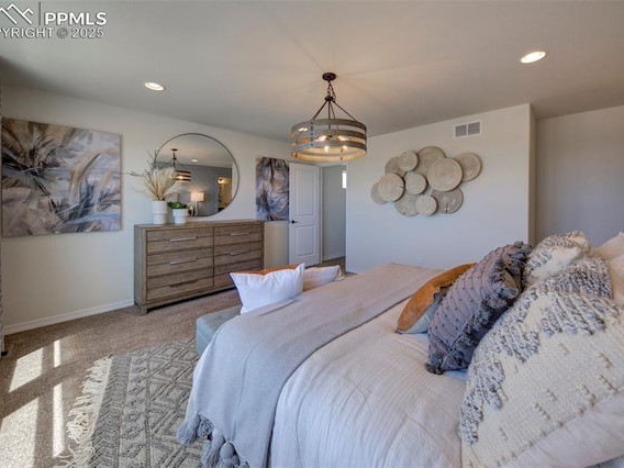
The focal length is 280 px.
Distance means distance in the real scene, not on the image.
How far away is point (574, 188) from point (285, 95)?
3984mm

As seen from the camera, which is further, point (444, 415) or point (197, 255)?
point (197, 255)

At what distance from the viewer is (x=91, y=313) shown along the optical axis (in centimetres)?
334

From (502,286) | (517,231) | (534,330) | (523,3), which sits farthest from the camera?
(517,231)

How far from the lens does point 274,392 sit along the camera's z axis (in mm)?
1040

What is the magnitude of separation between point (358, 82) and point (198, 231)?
2582 mm

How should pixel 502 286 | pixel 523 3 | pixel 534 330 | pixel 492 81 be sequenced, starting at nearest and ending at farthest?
pixel 534 330 → pixel 502 286 → pixel 523 3 → pixel 492 81

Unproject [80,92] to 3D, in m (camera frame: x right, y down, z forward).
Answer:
(-2.39, -1.47, 3.01)

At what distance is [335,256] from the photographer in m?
6.73

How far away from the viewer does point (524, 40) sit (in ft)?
6.51

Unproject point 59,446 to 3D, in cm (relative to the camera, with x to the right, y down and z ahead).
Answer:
(-130, 110, 150)

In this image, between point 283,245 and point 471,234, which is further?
point 283,245

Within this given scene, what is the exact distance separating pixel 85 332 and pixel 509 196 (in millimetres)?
4946

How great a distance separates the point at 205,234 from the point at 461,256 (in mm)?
3516

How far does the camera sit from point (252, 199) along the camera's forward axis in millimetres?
4798

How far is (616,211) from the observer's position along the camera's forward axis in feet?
11.2

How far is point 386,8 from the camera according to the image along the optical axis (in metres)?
1.70

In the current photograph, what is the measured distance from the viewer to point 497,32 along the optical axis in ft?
6.26

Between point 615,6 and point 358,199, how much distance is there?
3.55 metres

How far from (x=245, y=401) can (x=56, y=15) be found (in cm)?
262

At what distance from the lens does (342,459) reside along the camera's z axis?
810 mm

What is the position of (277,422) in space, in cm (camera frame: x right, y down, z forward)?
(-12, 67, 101)

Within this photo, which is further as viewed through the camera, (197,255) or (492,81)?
(197,255)
